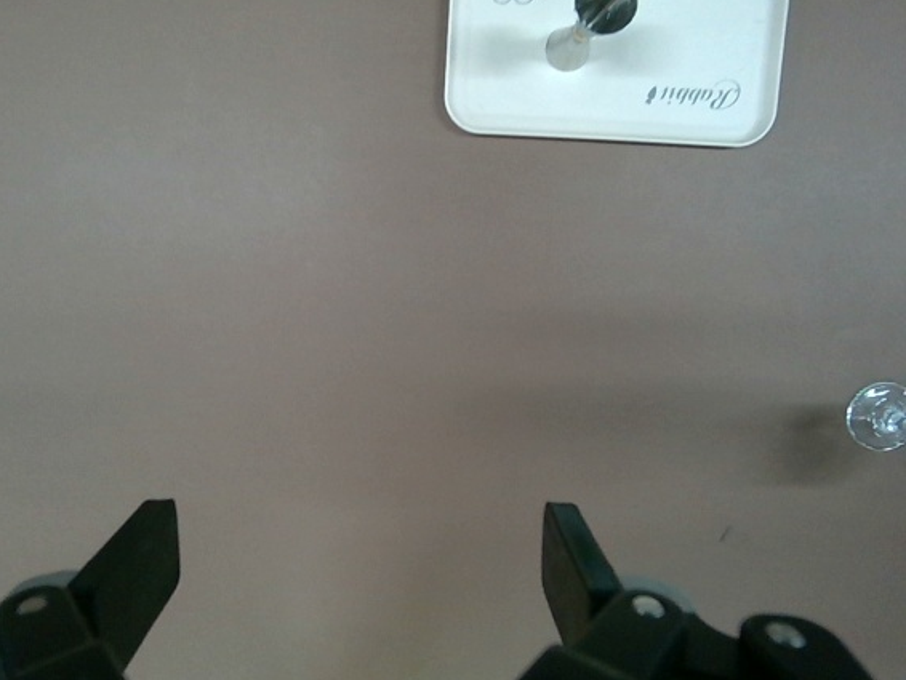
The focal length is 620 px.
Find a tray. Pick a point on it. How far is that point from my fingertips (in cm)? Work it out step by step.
Where the fingertips would meet: at (359, 540), depth ≈ 16.4 cm
Tray: at (681, 77), depth ≈ 57.6 cm
Ahead = object depth − fingertip depth = 57.6 − 16.4 = 41.2 cm
Right of the fingertips ≈ 27.4 cm
Down from the fingertips ≈ -27.6 cm
Total distance = √(ahead² + right² + down²) = √(41.2² + 27.4² + (-27.6)²) = 56.7 cm
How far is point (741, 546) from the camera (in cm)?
62.6
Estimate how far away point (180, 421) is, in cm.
62.1
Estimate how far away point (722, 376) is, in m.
0.608
